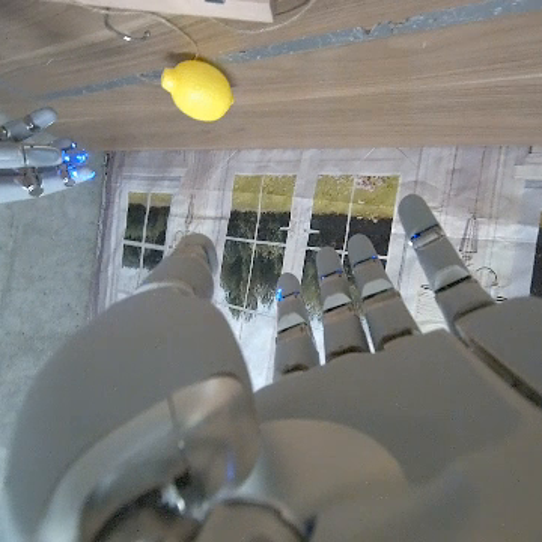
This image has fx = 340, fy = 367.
Operator: How wide is the lemon at pixel (194, 83) where the fingers would close on it in cm?
Robot: Roughly 6.8 cm.
Operator: What's the depth of the lemon at pixel (194, 83) in this frame in cm?
Robot: About 40.5 cm from the camera.
